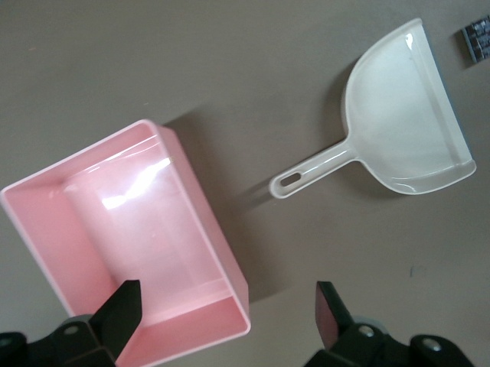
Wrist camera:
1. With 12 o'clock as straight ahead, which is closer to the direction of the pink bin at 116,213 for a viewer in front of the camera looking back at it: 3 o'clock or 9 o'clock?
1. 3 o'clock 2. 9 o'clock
1. 3 o'clock
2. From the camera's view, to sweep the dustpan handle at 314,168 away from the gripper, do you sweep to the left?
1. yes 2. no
2. no
